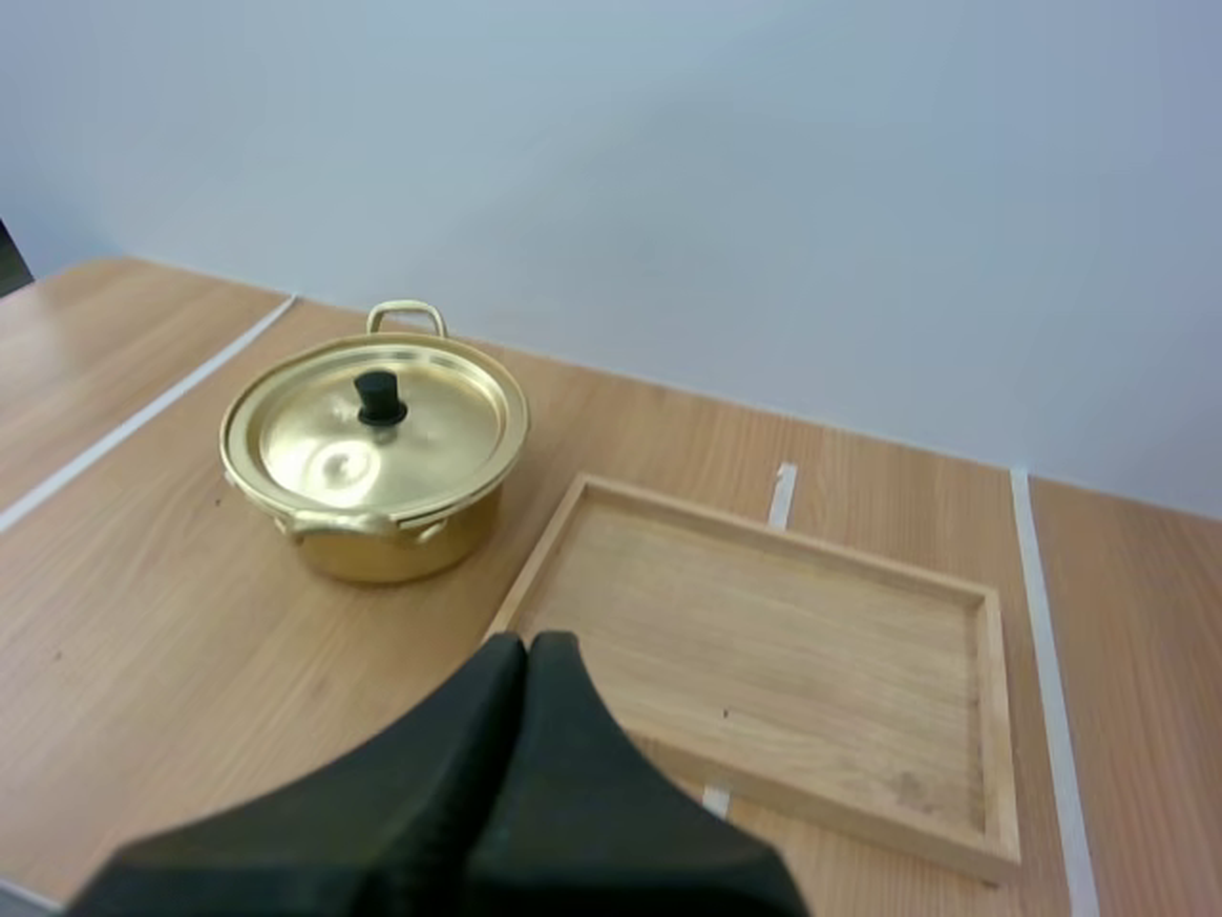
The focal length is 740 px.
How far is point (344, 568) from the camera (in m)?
0.407
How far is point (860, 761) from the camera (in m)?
0.356
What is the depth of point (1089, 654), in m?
0.423
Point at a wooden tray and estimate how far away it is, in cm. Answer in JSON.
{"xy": [808, 677], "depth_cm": 38.9}
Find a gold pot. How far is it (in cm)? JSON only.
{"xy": [379, 440], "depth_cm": 40.6}
